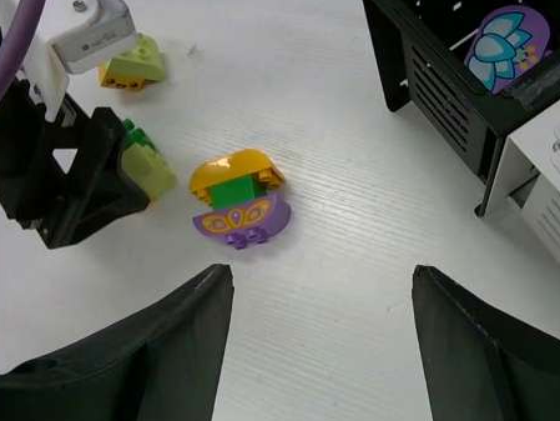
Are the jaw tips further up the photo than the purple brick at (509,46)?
no
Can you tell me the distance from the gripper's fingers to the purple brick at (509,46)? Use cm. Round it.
19 cm
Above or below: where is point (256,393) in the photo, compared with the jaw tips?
below
